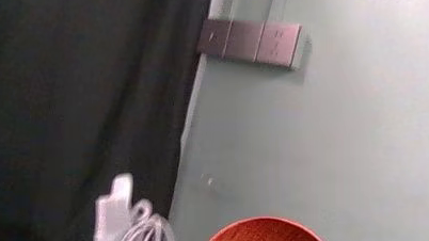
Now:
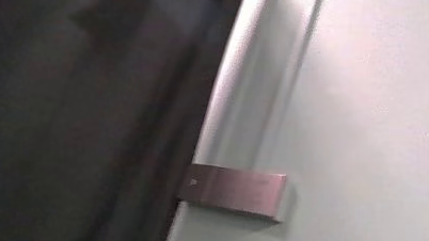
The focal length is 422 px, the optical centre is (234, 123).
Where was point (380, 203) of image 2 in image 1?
[387, 48]
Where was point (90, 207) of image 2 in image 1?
[120, 65]
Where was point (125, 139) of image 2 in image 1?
out of view
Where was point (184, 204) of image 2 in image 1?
[204, 56]
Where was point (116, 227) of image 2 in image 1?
[146, 81]
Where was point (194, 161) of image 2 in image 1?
[210, 15]
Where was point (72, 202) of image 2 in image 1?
[103, 62]
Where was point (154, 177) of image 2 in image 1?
[174, 33]
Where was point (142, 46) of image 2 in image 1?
out of view
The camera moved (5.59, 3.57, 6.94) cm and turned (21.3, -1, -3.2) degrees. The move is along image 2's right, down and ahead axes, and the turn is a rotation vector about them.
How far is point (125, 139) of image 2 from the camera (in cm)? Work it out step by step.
In image 1: out of view, so can't triangulate
Depth by eye ~ 92.2 cm
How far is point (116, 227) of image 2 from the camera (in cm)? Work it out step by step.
In image 1: (146, 81)
Lens distortion: small
Corrected for the turn = (146, 81) rotated by (-21.3, 1, 3.2) degrees = (149, 236)
Parallax in x = 149 - 116 = 33 px
Pixels from centre = 149 - 234 = -85 px
Depth = (focal length * move right - pixels from centre * move ahead) / parallax = (422 * 5.59 - (-85) * 6.94) / 33 = (2358.98 - (-589.9)) / 33 = 2948.88 / 33 = 89.4 cm
